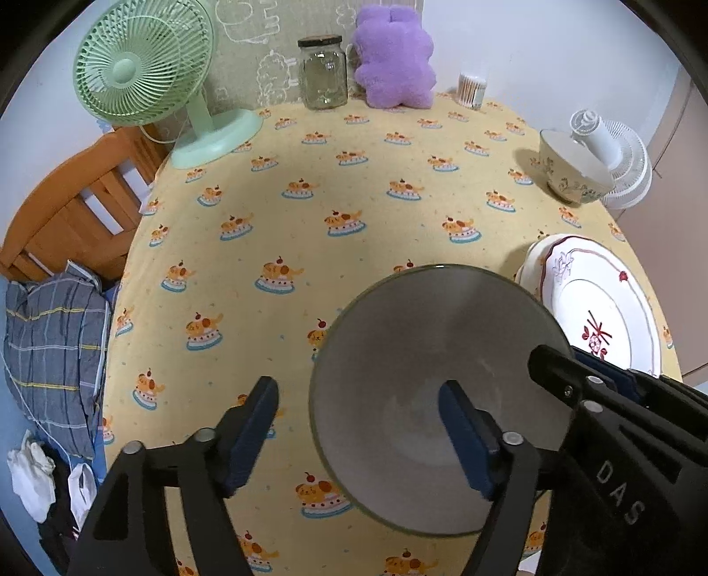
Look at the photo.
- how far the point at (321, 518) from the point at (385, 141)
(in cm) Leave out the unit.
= 41.8
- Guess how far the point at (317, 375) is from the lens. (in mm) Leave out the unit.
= 113
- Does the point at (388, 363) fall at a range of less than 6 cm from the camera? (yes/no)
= No.
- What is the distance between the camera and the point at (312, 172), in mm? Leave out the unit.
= 292
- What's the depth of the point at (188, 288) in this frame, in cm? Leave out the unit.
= 22.8
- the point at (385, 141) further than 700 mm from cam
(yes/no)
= No.
